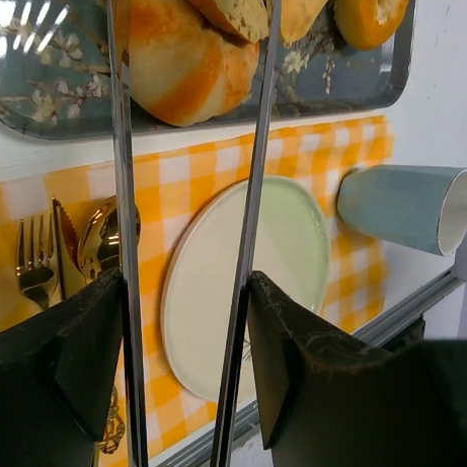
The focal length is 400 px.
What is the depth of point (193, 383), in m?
0.337
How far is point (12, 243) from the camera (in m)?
0.224
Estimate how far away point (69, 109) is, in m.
0.234
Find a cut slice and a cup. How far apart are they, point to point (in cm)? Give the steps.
Cut slice: pixel (235, 9), depth ~ 22.1 cm
Cup: pixel (415, 207), depth ~ 35.9 cm
Difference in the image plane ~ 20.3 cm
Depth difference = 35.9 - 22.1 = 13.8 cm
Distance = sqrt(difference in the image plane**2 + depth difference**2) = sqrt(20.3**2 + 13.8**2) = 24.5 cm
